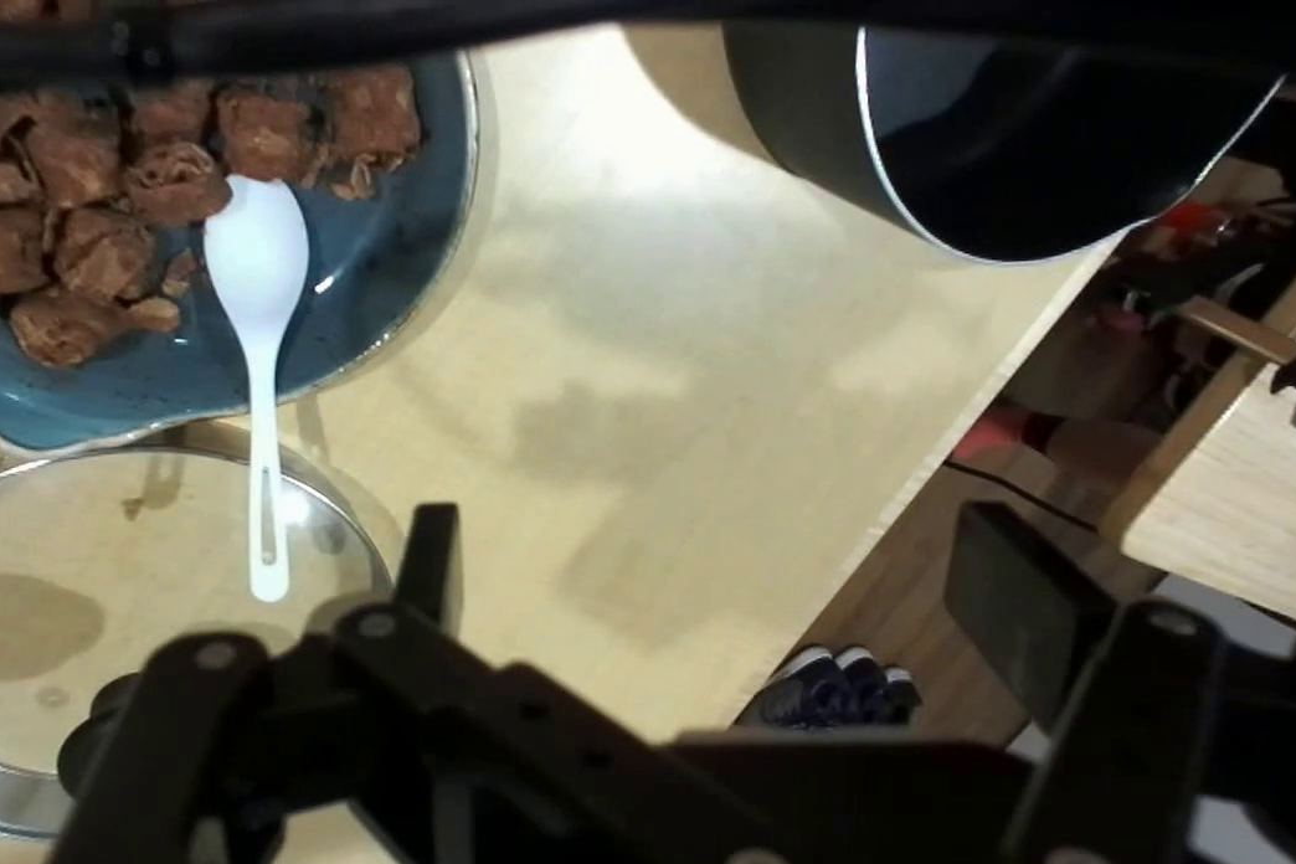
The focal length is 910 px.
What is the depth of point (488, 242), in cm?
35.8
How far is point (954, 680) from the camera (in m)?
2.241
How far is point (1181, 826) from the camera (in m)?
0.074
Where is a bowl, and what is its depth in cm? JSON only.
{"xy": [361, 299], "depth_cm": 33.0}
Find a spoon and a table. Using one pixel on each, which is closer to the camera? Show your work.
Spoon: pixel (263, 286), depth ~ 31.2 cm
Table: pixel (721, 571), depth ~ 50.9 cm
Comparison: 31.2 < 50.9
Answer: spoon
